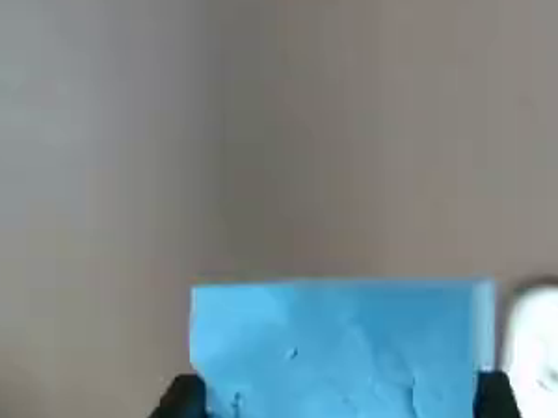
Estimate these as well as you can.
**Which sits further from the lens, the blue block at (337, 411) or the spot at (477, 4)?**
The spot at (477, 4) sits farther back.

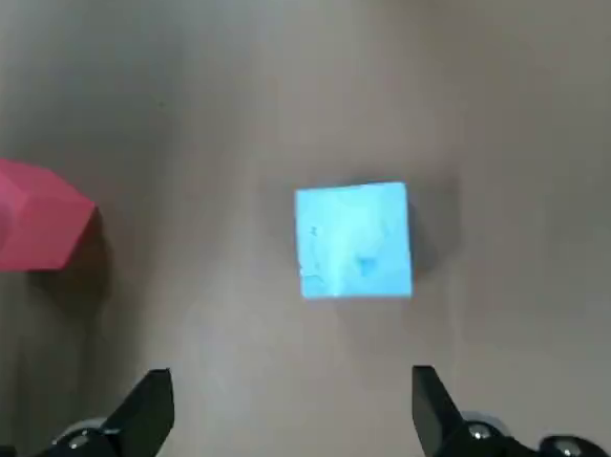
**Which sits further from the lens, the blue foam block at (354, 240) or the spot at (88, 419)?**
The spot at (88, 419) sits farther back.

